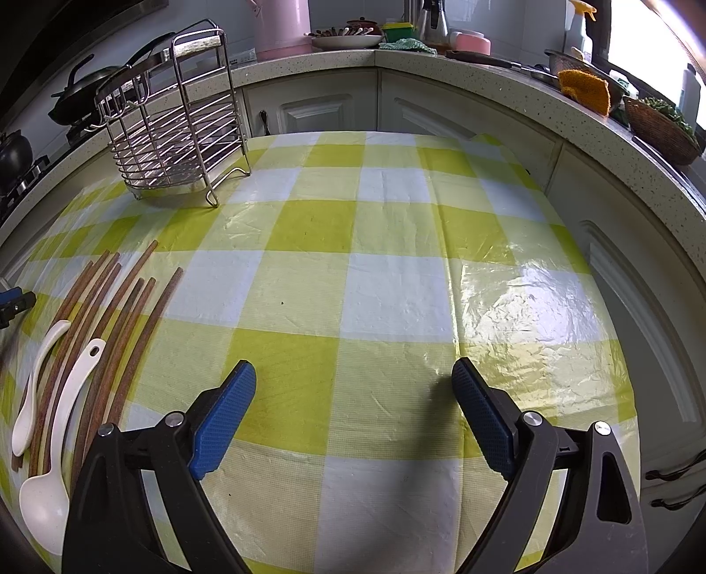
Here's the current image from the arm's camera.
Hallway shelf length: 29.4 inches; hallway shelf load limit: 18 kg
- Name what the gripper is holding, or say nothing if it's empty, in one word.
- Nothing
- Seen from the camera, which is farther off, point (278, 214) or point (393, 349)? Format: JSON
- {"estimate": "point (278, 214)"}
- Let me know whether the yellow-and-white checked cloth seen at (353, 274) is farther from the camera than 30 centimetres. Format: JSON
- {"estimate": false}
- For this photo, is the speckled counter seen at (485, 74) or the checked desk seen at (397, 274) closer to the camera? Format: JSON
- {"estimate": "checked desk"}
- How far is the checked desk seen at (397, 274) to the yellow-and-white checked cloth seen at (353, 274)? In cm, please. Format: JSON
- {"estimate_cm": 2.5}
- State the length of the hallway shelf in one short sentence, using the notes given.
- The hallway shelf is 29.4 inches long.
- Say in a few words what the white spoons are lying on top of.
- Brown chopsticks and a checked tablecloth
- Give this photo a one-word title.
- Kitchen
